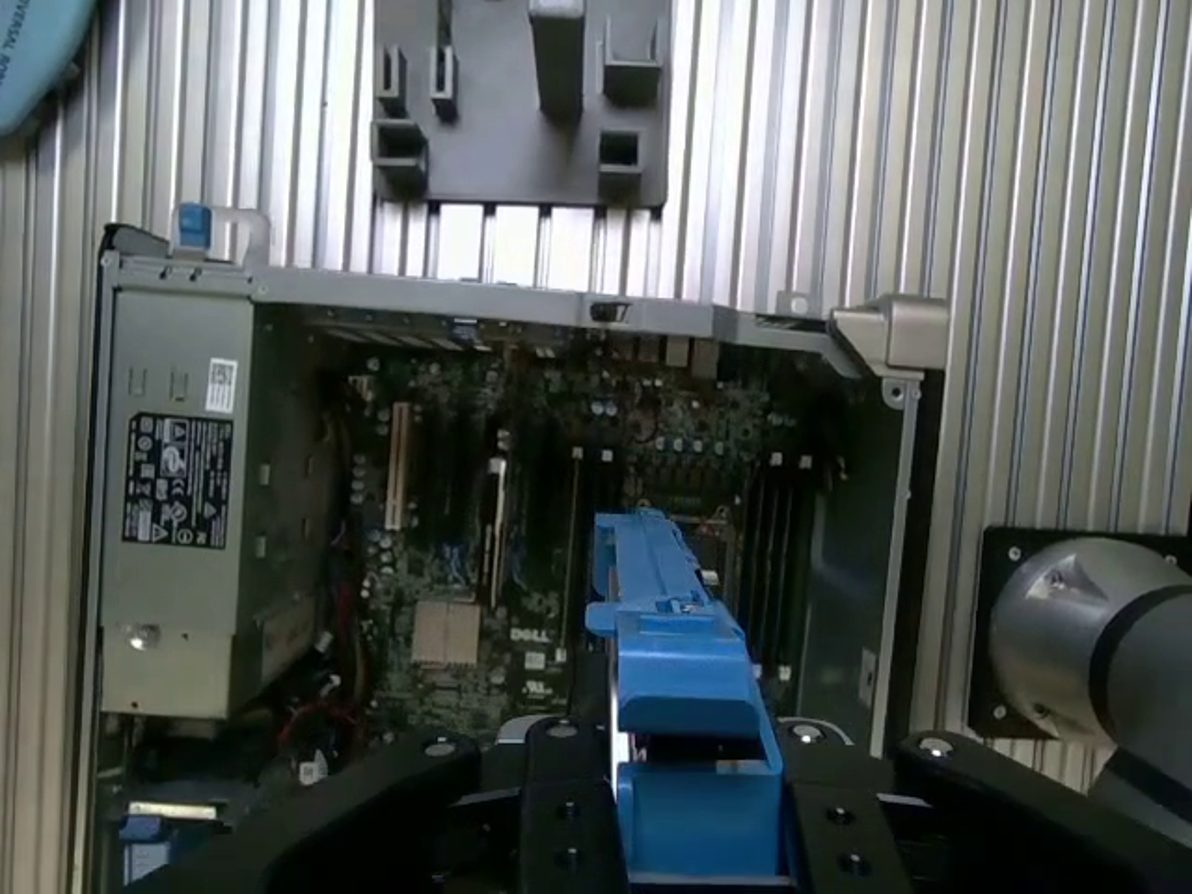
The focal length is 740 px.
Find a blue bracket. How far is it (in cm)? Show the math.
Position in the image: (701, 814)
Edge pixels: (617, 707), (757, 683)
Apparent size = √((757 − 617)² + (707 − 683)²) = 142 px
Physical size ≈ 2.1 cm
Distance from the camera = focal length × physical size ÷ apparent size = 740 × 2.1 ÷ 142 = 10.9 cm
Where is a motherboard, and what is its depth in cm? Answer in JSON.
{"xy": [477, 446], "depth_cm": 51.0}
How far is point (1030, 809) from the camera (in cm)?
9.7
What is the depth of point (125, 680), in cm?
36.3
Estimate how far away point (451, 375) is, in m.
0.508
